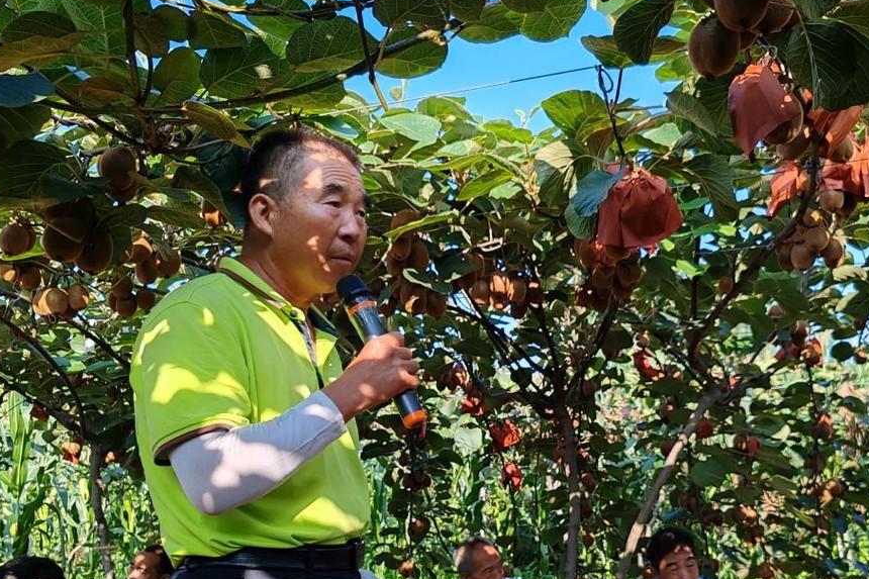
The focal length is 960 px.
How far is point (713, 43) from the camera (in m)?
0.95
